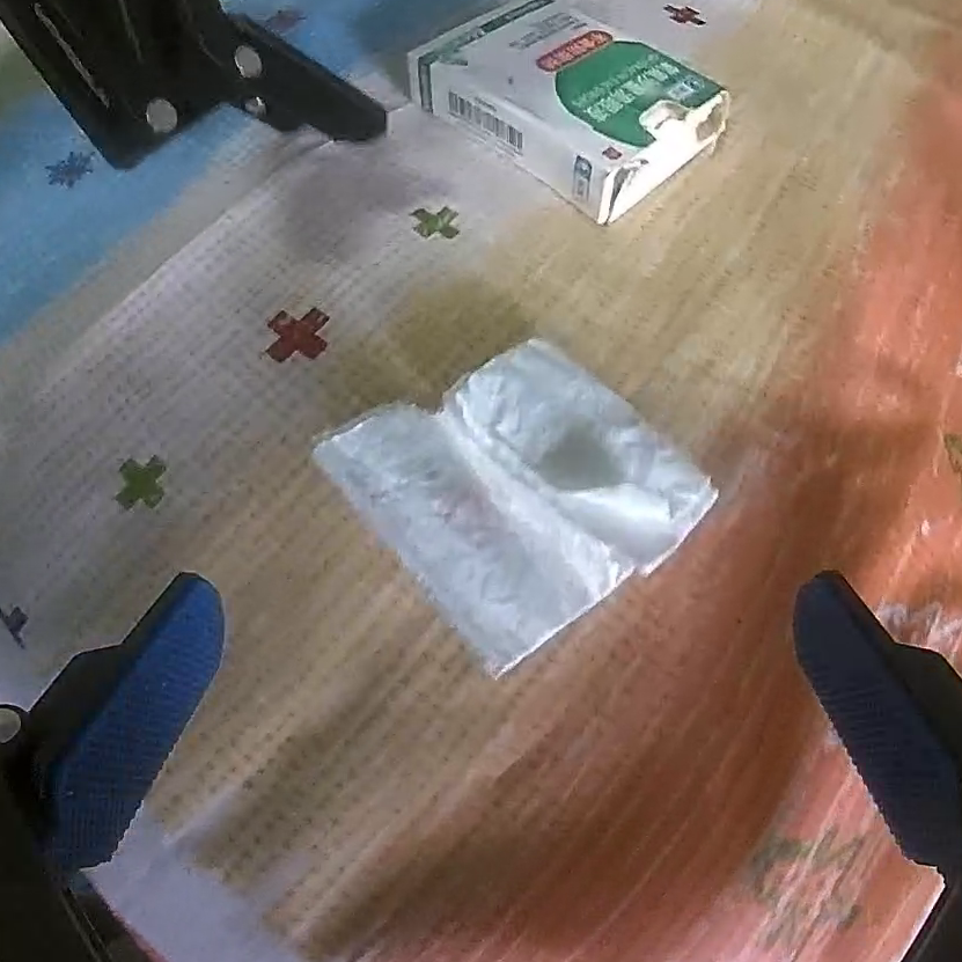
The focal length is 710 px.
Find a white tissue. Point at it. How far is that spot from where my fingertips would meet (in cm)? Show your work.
Where the fingertips would meet: at (513, 580), depth ≈ 12.9 cm
White tissue: at (523, 500), depth ≈ 15.5 cm
Forward = object depth - fingertip depth = 15.5 - 12.9 = 2.6 cm
Right of the fingertips ≈ 0.3 cm
Down from the fingertips ≈ -1.1 cm
Distance = √(forward² + right² + down²) = √(2.6² + 0.3² + (-1.1)²) = 2.8 cm
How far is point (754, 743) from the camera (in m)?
0.142
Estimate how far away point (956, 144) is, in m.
0.261
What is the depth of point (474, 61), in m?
0.238
